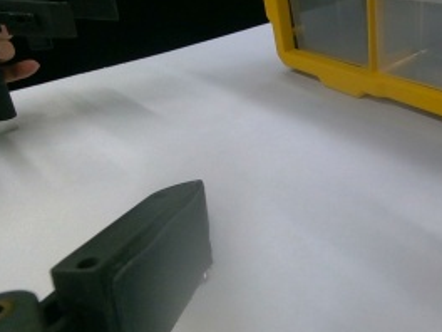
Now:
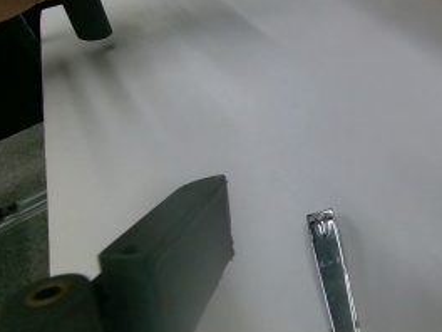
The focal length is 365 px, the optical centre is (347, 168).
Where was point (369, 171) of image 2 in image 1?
[227, 185]
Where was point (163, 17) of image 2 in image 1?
[66, 107]
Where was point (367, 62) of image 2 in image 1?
[234, 124]
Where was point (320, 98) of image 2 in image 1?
[196, 147]
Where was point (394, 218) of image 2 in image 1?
[241, 208]
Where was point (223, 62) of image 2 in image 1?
[119, 133]
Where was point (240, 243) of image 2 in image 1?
hidden
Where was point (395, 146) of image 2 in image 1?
[248, 169]
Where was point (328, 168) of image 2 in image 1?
hidden
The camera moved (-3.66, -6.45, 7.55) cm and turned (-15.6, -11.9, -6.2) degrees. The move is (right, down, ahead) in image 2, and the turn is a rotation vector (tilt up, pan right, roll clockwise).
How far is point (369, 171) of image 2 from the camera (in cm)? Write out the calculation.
Match in image 1: (227, 185)
Lens distortion: small
Without the rotation = (227, 185) rotated by (15.6, 11.9, 6.2) degrees = (309, 77)
Parallax in y = 77 - 171 = -94 px
Pixels from centre = 77 - 168 = -91 px
Depth = (focal length × move down - pixels from centre × move ahead) / parallax = (365 × (-6.45) - (-91) × 7.55) / (-94) = (-2354.25 - (-687.05)) / (-94) = -1667.2 / (-94) = 17.7 cm
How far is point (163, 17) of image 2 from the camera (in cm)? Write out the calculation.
Match in image 1: (66, 107)
Lens distortion: small
Without the rotation = (66, 107) rotated by (15.6, 11.9, 6.2) degrees = (165, -14)
Parallax in y = -14 - 17 = -31 px
Pixels from centre = -14 - 168 = -182 px
Depth = (focal length × move down - pixels from centre × move ahead) / parallax = (365 × (-6.45) - (-182) × 7.55) / (-31) = (-2354.25 - (-1374.1)) / (-31) = -980.15 / (-31) = 31.6 cm
